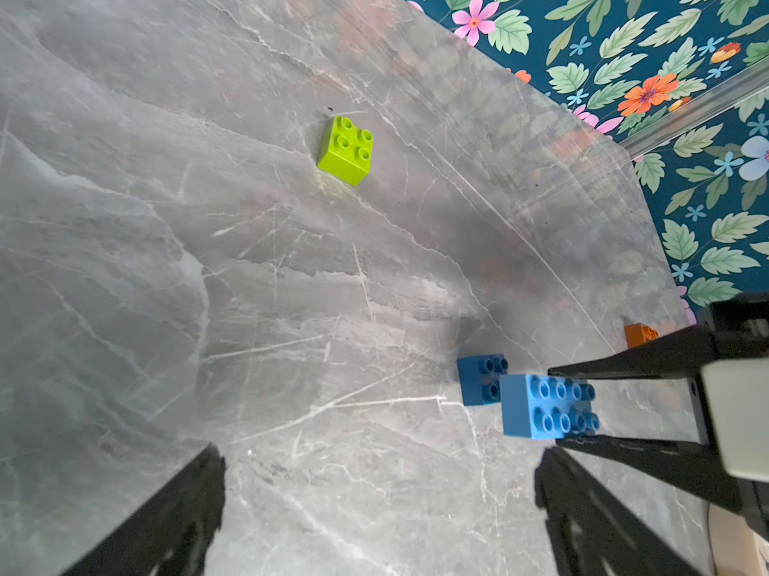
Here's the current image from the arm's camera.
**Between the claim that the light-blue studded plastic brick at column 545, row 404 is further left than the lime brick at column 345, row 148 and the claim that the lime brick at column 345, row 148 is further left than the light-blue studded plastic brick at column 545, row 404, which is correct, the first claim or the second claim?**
the second claim

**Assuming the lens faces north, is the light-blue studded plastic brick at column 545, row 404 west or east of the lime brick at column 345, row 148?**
east

